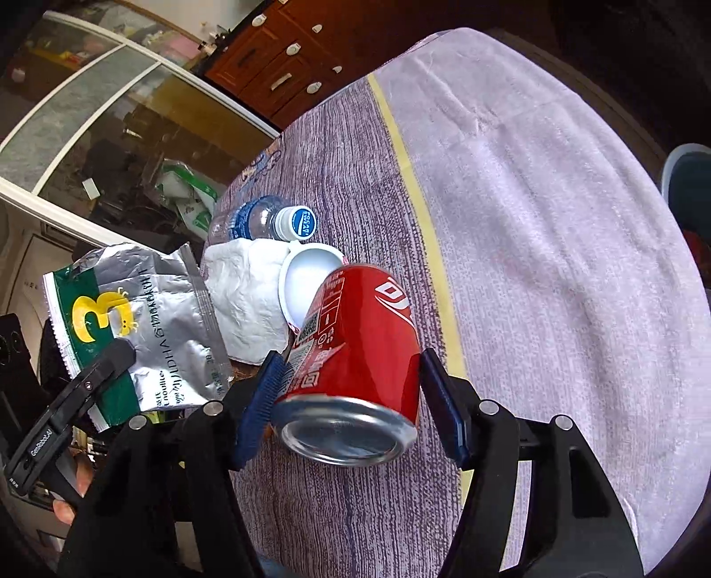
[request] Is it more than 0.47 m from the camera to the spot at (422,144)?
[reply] Nope
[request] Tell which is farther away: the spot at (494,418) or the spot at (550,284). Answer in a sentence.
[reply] The spot at (550,284) is more distant.
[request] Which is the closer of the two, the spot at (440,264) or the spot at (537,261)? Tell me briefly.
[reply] The spot at (537,261).
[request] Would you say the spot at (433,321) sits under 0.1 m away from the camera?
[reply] Nope
